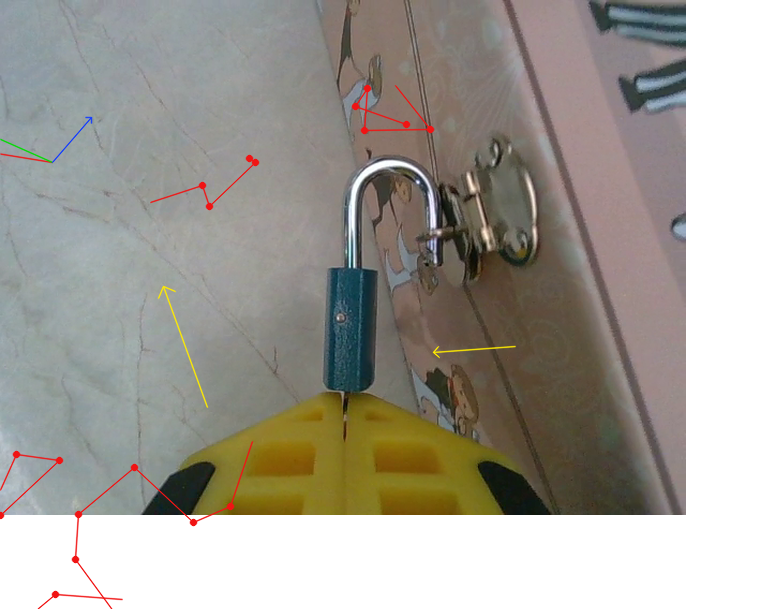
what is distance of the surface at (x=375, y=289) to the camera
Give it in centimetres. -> 8.6 centimetres
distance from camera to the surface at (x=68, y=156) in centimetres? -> 13.0 centimetres
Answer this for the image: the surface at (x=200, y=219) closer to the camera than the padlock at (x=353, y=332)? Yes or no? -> no
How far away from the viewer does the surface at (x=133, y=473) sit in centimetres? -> 11.6 centimetres
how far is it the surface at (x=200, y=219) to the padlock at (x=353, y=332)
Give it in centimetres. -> 7.5 centimetres
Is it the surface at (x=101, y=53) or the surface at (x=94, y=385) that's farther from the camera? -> the surface at (x=101, y=53)
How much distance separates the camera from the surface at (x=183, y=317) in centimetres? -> 12.8 centimetres
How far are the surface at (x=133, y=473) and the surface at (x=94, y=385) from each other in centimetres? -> 2.7 centimetres
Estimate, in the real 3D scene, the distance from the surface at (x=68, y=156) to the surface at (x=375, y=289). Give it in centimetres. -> 10.9 centimetres
